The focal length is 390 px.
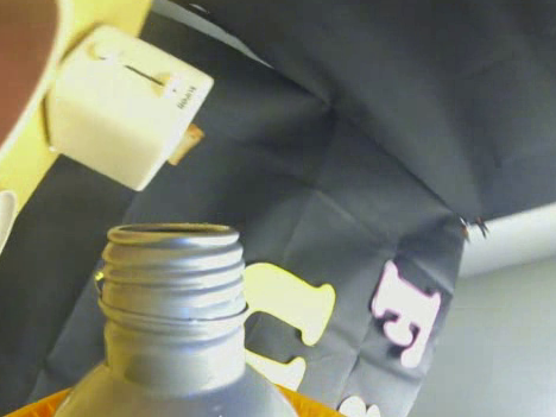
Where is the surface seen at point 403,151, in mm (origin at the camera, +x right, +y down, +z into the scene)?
(399, -205, 1170)

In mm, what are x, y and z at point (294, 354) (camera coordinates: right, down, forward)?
(51, 382, 846)

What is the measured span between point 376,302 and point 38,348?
0.864 meters

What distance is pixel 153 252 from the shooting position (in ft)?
0.236

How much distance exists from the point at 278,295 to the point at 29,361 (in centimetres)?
54.2

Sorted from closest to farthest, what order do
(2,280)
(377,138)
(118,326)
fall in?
(118,326)
(2,280)
(377,138)

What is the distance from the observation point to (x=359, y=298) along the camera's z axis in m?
1.017

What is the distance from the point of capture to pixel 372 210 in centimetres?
111.9

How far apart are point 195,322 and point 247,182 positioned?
0.806 metres

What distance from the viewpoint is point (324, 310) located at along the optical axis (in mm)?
928

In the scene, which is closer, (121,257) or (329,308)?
(121,257)

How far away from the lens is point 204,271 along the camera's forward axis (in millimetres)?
75

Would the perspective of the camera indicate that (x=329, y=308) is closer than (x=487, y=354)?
Yes

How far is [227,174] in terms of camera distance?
0.844m

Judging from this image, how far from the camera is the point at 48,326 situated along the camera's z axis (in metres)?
0.548

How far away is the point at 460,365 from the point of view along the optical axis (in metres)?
2.011

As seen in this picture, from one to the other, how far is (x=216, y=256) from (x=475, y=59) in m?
0.964

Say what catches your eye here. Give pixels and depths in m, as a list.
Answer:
- dark cloth wall (419, 20): 0.745 m
